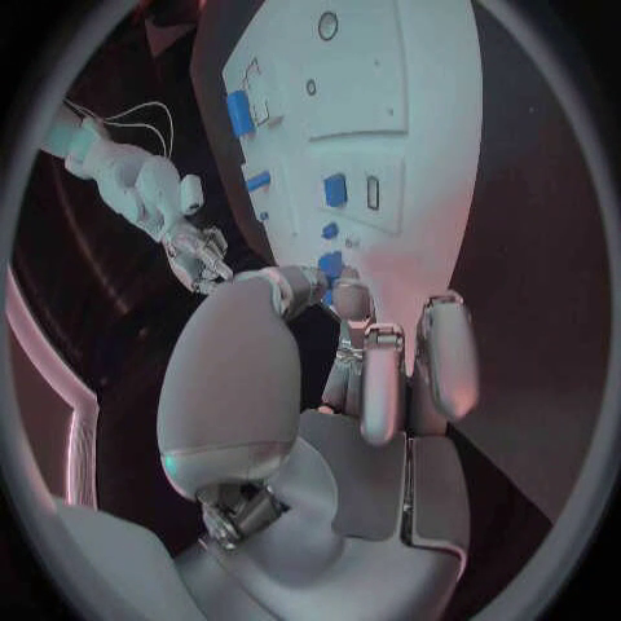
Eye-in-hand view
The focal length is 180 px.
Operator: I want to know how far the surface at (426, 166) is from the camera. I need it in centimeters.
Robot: I'd estimate 9.3 cm.
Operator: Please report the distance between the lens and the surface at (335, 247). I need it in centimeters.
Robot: Its depth is about 23.0 cm.
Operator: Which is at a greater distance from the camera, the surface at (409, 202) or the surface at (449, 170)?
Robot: The surface at (409, 202) is the farther one.
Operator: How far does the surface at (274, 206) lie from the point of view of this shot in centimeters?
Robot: Estimated at 28.2 cm.
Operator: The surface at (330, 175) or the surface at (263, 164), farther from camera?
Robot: Farther: the surface at (263, 164)
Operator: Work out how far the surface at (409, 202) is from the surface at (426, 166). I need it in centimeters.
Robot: The distance is about 2.8 cm.
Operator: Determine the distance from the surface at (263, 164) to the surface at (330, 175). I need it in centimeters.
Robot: Around 14.7 cm.
